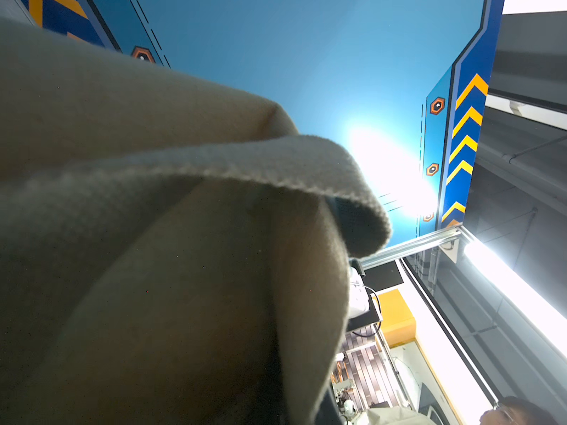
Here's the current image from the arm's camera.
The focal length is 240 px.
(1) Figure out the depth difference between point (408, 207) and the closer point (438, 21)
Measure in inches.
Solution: 11.7
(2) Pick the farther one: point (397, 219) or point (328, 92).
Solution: point (397, 219)
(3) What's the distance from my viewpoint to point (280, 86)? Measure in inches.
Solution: 22.6
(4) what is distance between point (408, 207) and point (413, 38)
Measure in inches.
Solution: 18.9
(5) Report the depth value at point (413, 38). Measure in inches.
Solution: 21.0
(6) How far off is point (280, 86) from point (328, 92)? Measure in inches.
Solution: 4.8
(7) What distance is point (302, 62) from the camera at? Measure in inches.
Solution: 21.5
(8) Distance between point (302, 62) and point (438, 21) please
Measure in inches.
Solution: 12.8
